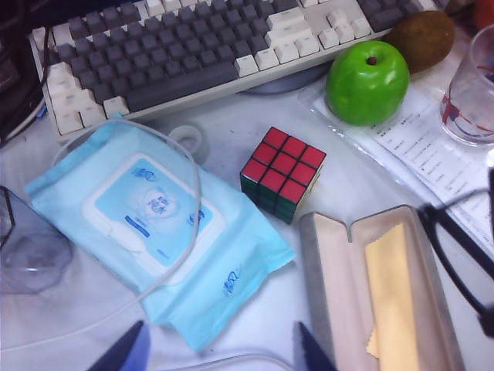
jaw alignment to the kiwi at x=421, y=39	174 mm right, 37 mm up
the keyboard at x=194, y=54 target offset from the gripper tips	58 mm left, 21 mm up, 332 mm forward
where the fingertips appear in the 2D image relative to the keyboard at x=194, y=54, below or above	below
